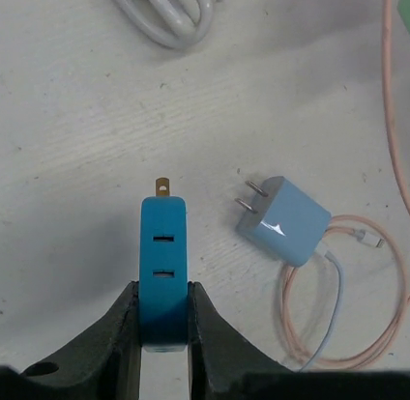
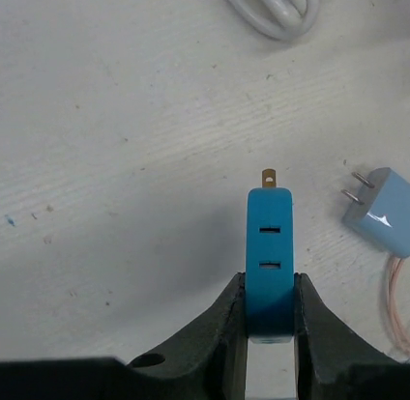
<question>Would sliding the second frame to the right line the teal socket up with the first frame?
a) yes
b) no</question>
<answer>b</answer>
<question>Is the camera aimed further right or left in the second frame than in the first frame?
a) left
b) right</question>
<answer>a</answer>
